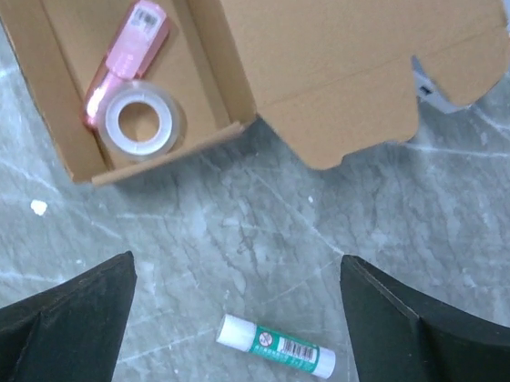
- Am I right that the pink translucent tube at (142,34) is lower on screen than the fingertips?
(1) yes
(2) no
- 2
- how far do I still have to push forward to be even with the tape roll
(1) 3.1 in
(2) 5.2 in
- 2
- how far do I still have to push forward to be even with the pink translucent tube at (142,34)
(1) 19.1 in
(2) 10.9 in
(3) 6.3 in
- 3
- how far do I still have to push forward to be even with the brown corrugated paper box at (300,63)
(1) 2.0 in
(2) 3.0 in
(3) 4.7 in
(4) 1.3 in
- 3
